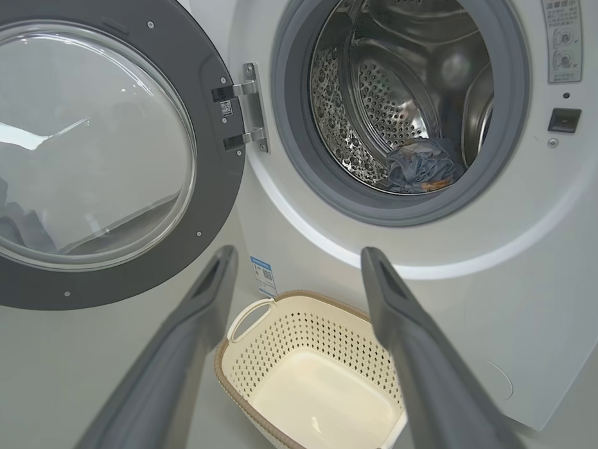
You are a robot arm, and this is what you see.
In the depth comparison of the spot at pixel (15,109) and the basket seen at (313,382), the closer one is the spot at pixel (15,109).
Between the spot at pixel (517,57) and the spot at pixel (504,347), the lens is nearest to the spot at pixel (517,57).
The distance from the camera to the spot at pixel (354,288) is 568 millimeters.
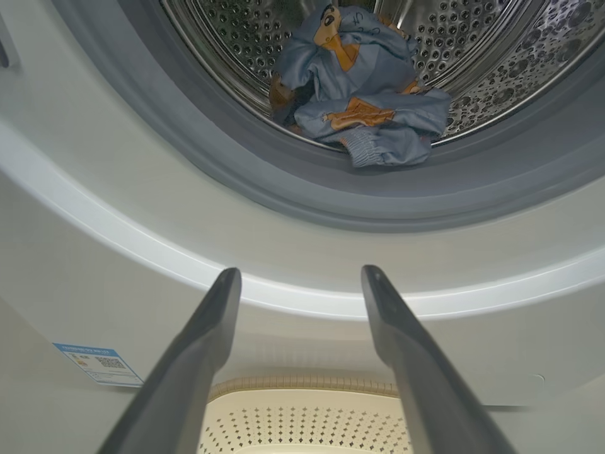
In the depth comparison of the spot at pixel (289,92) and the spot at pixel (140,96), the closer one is the spot at pixel (140,96).
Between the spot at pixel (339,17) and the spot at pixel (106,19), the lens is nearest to the spot at pixel (106,19).
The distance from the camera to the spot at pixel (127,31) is 122 millimeters.
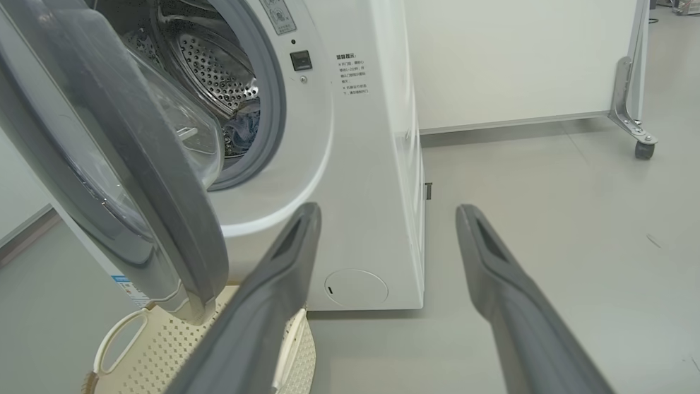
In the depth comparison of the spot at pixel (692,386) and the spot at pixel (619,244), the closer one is the spot at pixel (692,386).
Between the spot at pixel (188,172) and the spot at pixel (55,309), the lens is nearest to the spot at pixel (188,172).
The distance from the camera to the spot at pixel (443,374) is 562 millimeters.
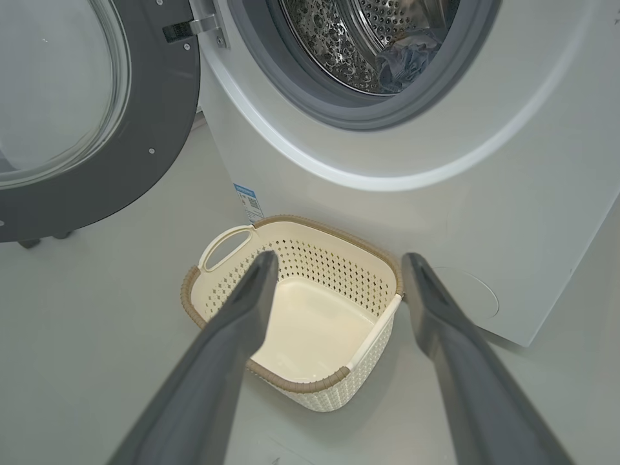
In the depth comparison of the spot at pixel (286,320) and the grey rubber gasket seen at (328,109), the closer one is the grey rubber gasket seen at (328,109).
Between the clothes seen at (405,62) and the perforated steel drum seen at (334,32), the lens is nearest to the clothes.
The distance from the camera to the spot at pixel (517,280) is 387 millimeters.
